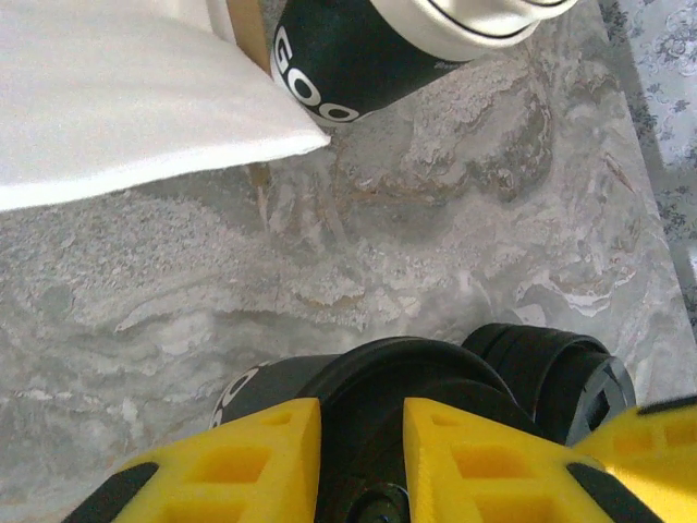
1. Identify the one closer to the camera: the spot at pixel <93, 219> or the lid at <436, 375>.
lid at <436, 375>
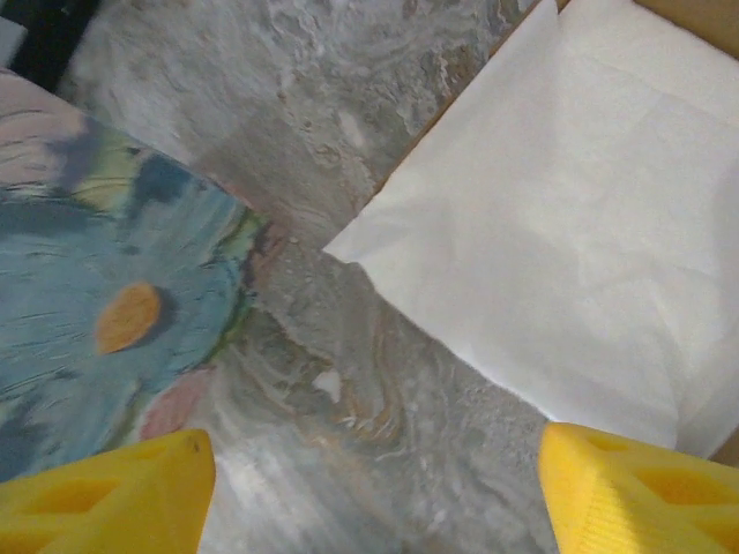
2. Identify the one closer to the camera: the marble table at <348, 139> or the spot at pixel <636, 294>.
spot at pixel <636, 294>
